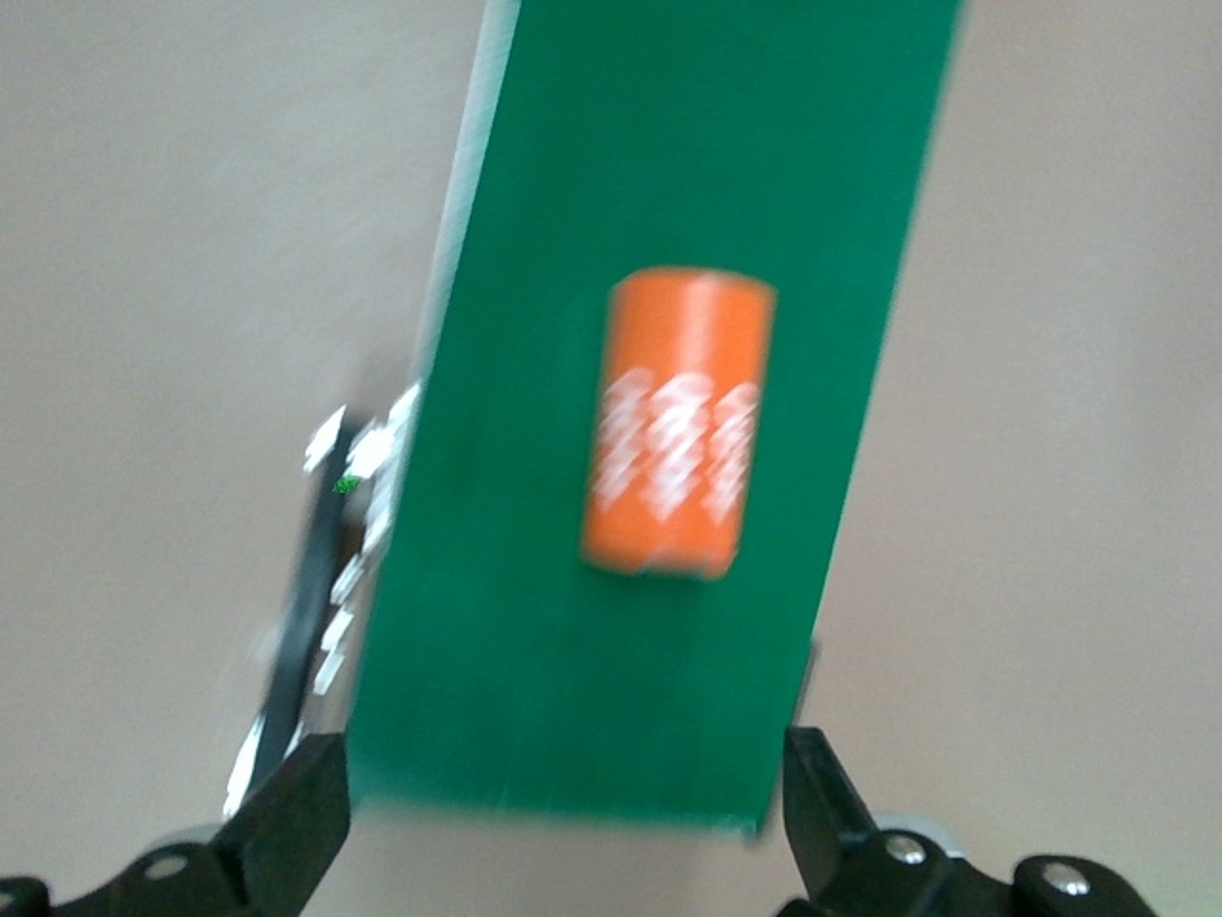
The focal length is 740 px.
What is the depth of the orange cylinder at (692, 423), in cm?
24.2
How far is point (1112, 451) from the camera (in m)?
0.38
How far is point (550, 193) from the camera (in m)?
0.23
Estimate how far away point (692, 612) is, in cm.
24.7
